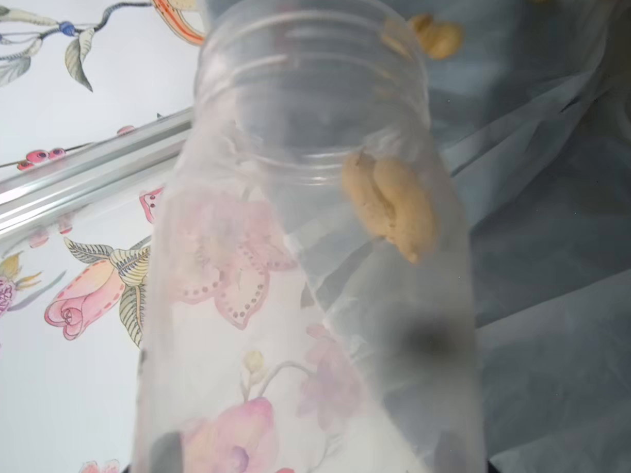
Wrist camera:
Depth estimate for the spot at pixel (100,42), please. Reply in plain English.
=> The distance between the lens and the spot at pixel (100,42) is 0.276 m.
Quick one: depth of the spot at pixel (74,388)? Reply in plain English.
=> The distance from the camera to the spot at pixel (74,388) is 0.299 m.
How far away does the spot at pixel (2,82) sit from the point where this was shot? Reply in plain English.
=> The photo places the spot at pixel (2,82) at a depth of 0.259 m.
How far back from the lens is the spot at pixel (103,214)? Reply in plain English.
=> The camera sees the spot at pixel (103,214) at a depth of 0.360 m.
